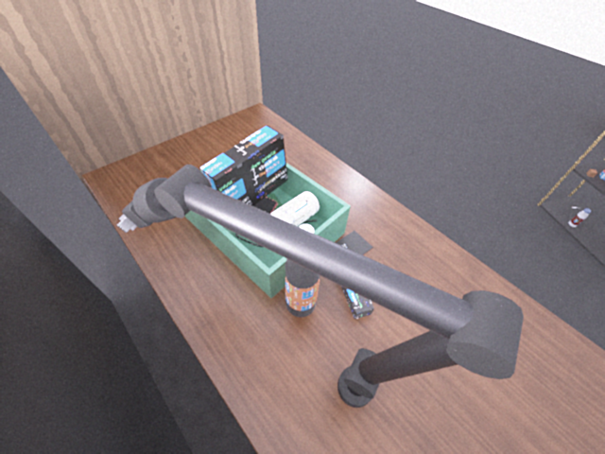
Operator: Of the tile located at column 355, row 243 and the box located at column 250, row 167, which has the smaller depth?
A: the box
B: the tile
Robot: A
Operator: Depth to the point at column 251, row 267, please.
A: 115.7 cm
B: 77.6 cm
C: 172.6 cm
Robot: B
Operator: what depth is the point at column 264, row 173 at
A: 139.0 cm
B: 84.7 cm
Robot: B
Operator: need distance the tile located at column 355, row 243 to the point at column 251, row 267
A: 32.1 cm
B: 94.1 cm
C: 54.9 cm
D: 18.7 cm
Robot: A
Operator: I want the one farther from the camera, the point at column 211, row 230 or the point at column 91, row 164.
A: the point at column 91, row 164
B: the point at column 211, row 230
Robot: A
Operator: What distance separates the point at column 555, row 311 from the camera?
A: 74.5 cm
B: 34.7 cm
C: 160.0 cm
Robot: C
